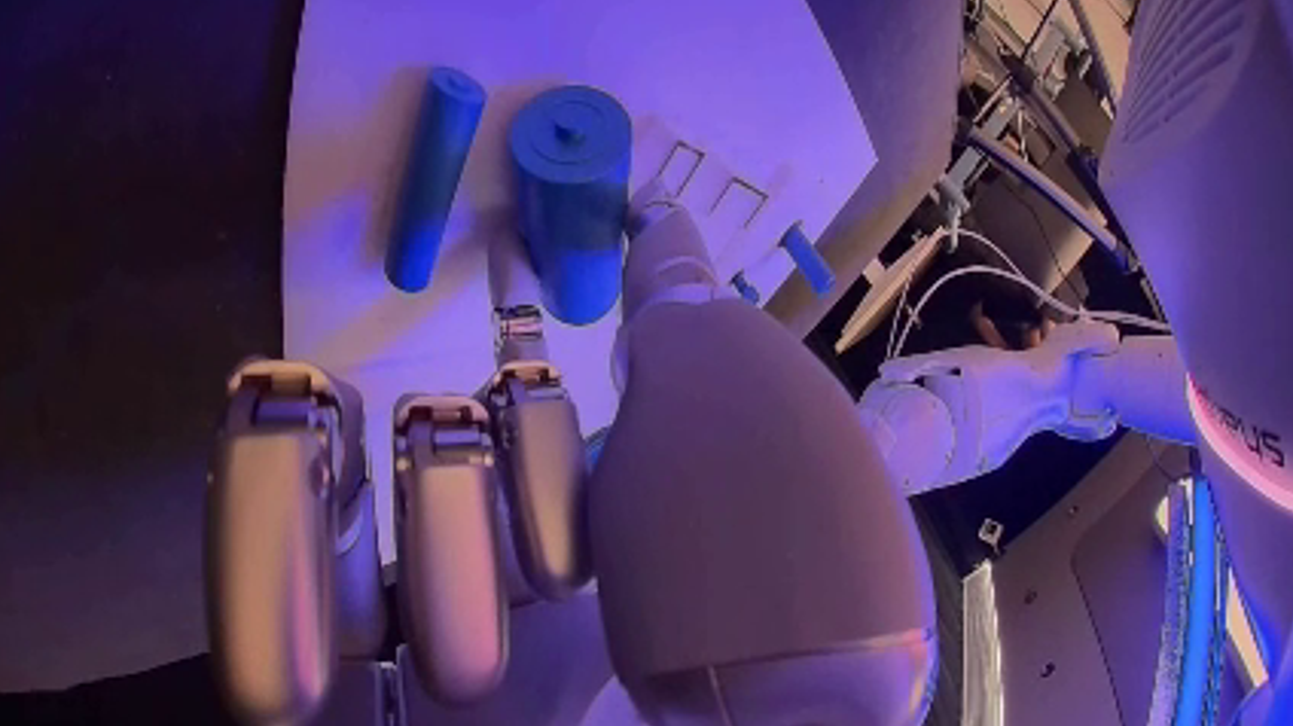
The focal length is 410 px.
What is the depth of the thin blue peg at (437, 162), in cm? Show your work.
Real size: about 4.9 cm
Opposite edges: (406, 287), (460, 71)
Size in pixels = sqrt((460 - 406)^2 + (287 - 71)^2) = 223 px
Distance from the camera = focal length * real size / size in pixels = 410 * 4.9 / 223 = 9.0 cm
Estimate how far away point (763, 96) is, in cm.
16.3
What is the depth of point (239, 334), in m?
0.096
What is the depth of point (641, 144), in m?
0.140
